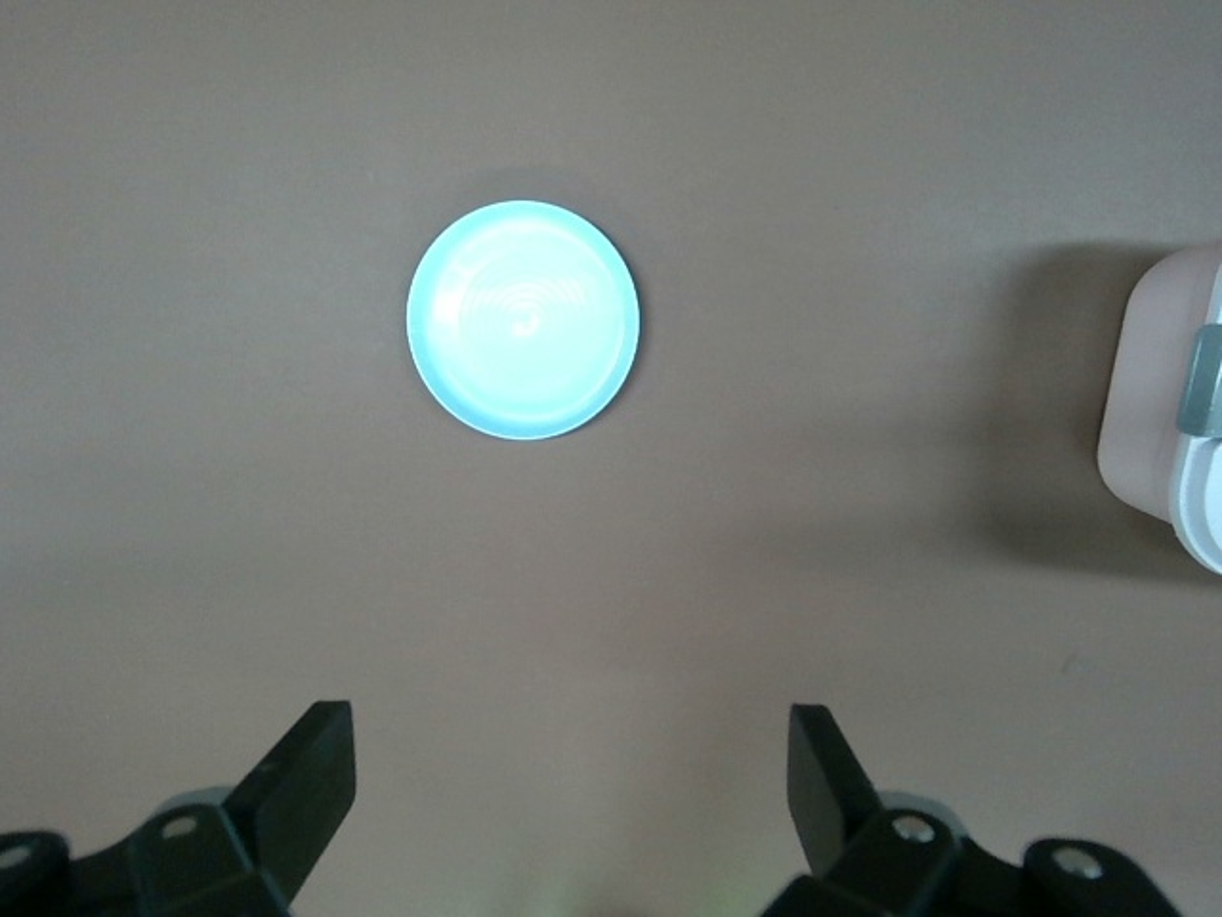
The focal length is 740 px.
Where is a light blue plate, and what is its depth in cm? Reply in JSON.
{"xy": [524, 314], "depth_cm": 59.1}
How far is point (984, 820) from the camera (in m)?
0.640
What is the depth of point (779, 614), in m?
0.622
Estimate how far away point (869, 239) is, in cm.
56.9
